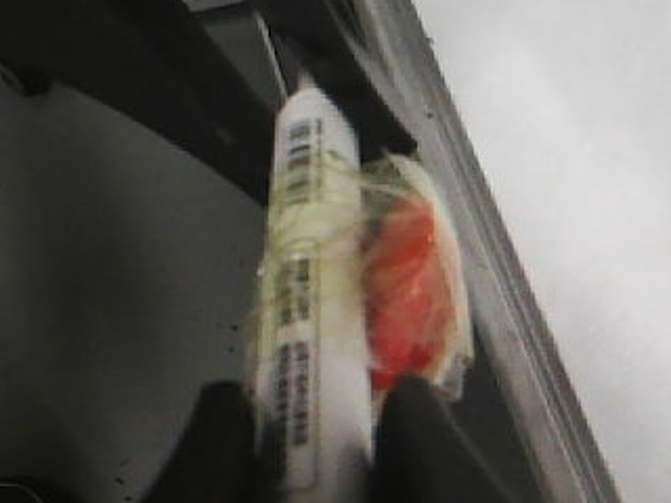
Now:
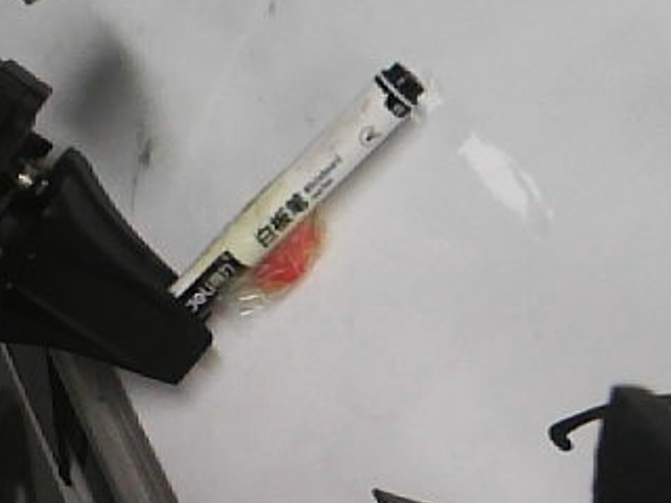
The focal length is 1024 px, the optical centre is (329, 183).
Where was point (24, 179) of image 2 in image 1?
moved
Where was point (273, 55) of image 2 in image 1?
out of view
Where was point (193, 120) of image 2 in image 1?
out of view
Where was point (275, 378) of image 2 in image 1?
[659, 124]
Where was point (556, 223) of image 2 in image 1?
out of view
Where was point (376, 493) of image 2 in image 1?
out of view
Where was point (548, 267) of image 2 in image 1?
out of view
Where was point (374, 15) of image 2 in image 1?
out of view
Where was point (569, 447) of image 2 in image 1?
out of view
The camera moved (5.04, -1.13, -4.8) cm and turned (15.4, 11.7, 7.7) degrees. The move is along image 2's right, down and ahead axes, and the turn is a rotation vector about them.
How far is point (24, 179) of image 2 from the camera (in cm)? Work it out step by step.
In image 1: it moved, so can't triangulate
Depth ≈ 29.2 cm
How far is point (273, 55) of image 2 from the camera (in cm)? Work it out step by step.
In image 1: out of view, so can't triangulate
Depth ≈ 36.6 cm
